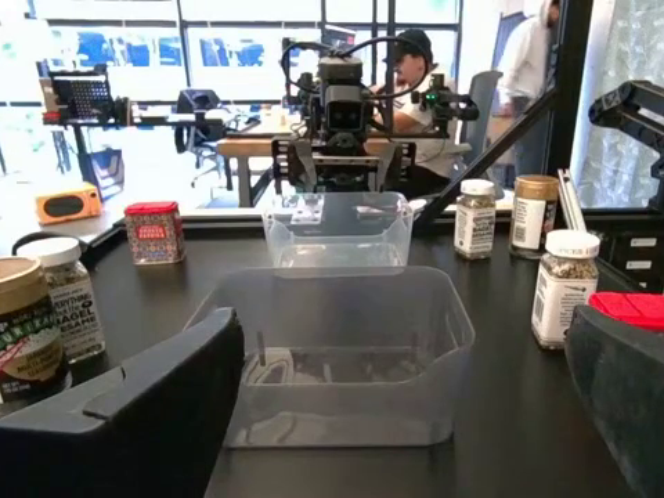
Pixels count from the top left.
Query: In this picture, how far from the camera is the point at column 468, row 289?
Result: 49.6 centimeters.
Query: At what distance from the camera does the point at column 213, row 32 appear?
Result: 337.0 centimeters.
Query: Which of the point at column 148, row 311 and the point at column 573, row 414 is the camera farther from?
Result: The point at column 148, row 311.
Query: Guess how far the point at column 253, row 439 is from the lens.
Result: 30.2 centimeters.
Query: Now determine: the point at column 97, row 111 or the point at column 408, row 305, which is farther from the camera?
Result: The point at column 97, row 111.
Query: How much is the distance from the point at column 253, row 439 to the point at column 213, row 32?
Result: 361.3 centimeters.
